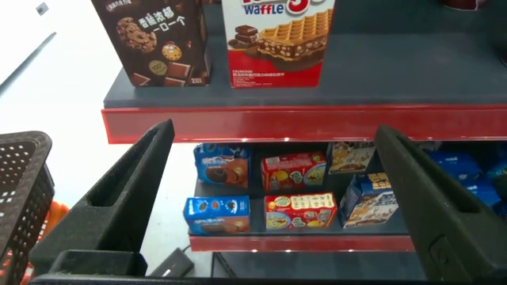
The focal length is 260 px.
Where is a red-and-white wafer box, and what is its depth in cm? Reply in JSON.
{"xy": [277, 39], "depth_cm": 23.0}
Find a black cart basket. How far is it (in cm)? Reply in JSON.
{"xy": [20, 198], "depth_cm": 26.2}
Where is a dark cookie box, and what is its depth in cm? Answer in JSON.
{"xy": [154, 39], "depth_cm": 22.7}
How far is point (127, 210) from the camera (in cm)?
8.2
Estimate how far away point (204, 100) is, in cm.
25.4
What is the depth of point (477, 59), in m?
0.305
